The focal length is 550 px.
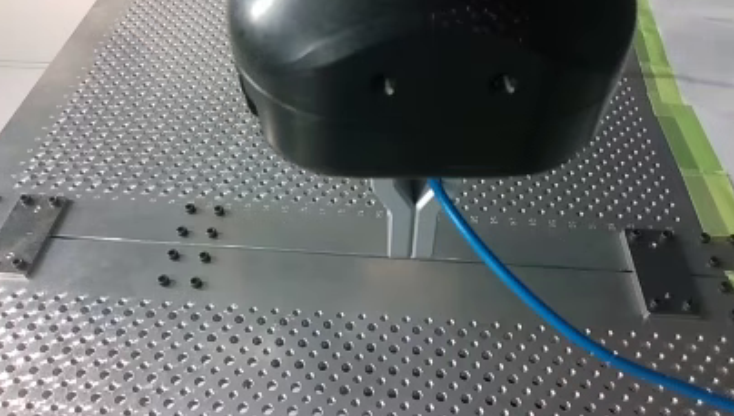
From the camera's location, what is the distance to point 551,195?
0.598 metres

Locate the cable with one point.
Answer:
[522,298]

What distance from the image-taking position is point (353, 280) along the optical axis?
1.711 feet

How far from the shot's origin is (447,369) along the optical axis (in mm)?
463

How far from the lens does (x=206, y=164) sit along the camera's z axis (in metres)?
0.624

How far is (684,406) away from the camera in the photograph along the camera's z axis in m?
0.445

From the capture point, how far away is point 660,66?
759 millimetres

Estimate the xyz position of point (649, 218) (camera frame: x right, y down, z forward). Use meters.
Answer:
(0.294, 0.012, 0.577)

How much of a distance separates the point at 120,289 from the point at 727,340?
0.549 m

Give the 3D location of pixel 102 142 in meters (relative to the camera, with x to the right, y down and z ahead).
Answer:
(-0.306, -0.075, 0.645)

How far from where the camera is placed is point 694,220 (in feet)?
1.888

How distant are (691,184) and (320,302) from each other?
42.8cm

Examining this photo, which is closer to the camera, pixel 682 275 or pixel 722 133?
pixel 682 275

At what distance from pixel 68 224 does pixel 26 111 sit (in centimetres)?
20.9

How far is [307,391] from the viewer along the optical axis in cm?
44.9

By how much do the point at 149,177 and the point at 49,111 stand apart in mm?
183

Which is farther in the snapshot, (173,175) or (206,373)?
(173,175)
